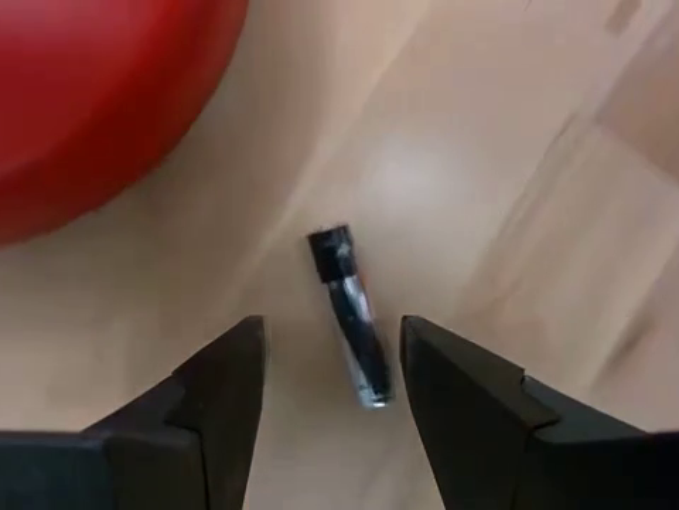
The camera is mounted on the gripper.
<question>Give the true size of the small dark cylindrical battery @ (352, 319) along its longest axis. Measure in meters.</question>
<answer>0.045m.</answer>
